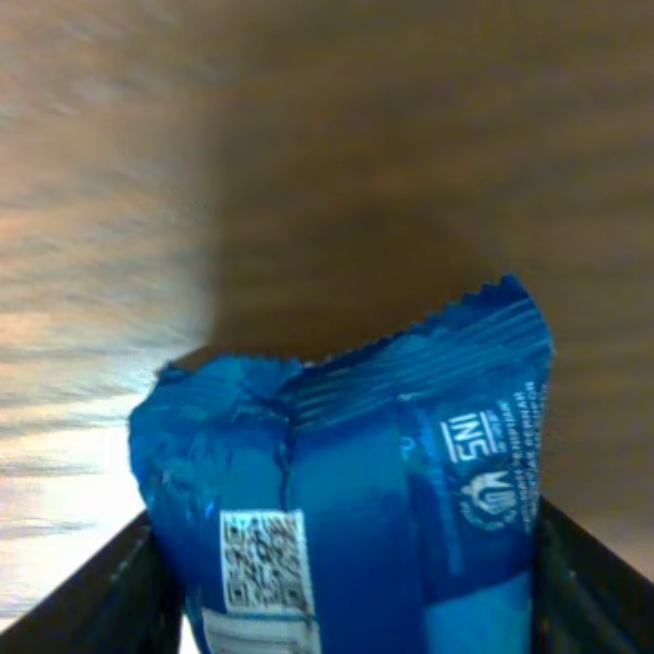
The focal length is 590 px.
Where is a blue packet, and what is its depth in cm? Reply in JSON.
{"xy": [336, 473], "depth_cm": 6.9}
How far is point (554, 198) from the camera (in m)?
0.09
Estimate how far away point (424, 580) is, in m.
0.07
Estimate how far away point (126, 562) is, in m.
0.07
